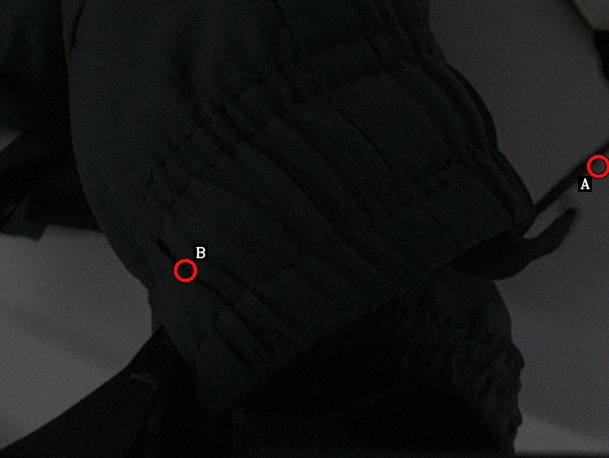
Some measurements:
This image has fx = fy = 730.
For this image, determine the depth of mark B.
4.3 inches.

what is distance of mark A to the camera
10.4 inches.

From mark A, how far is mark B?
7.8 inches.

